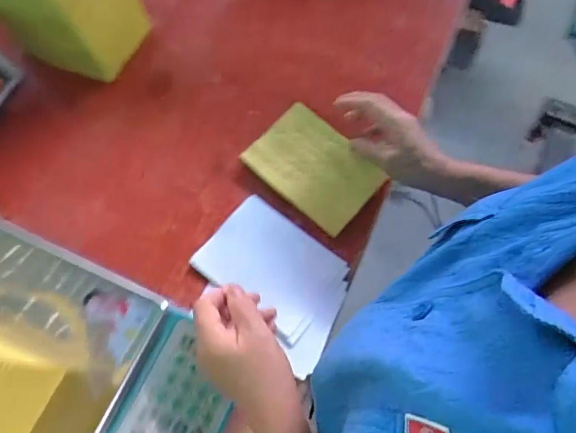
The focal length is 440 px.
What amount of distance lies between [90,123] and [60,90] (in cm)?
7.0

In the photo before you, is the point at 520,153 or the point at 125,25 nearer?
the point at 125,25

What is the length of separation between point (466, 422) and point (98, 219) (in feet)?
1.574

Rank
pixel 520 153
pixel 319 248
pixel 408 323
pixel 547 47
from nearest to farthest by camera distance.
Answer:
pixel 408 323 < pixel 319 248 < pixel 520 153 < pixel 547 47

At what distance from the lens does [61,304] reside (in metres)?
0.413

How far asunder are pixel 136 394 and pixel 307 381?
17.6 cm

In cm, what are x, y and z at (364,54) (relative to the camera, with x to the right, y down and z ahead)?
(10.6, -22.6, 61.6)

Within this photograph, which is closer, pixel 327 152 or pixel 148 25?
pixel 327 152

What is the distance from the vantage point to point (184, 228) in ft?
1.797

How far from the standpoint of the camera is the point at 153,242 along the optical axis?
539mm

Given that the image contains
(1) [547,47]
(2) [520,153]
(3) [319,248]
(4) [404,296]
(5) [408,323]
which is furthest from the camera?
(1) [547,47]

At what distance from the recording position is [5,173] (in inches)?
22.07

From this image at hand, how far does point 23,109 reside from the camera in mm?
608

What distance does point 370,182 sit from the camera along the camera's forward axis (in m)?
0.552

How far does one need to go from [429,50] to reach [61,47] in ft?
1.698

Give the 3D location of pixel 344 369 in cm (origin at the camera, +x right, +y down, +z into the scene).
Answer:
(3.6, 9.7, 27.9)

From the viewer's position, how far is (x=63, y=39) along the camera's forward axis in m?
0.591

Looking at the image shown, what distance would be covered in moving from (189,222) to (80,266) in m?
0.149

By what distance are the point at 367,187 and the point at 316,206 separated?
0.226ft

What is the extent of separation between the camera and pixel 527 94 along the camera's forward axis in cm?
173.5

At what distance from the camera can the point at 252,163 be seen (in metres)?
0.573

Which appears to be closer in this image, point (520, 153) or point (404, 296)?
point (404, 296)

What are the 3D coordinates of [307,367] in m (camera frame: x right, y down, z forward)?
(0.022, 0.164, 0.482)
